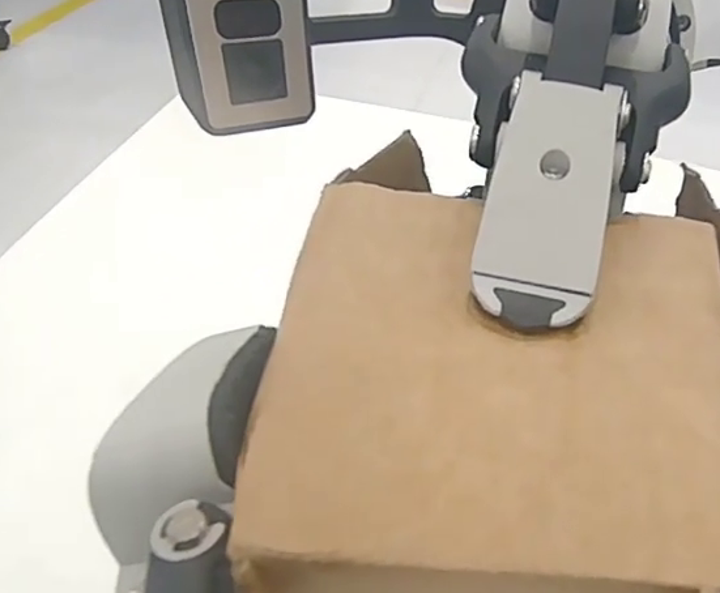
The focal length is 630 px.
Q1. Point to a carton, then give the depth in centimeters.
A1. [486, 444], 8.7 cm

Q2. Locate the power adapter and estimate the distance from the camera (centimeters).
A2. Not visible.

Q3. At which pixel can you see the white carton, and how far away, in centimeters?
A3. Not in view.

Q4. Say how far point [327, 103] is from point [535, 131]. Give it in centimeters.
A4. 55.8 cm.

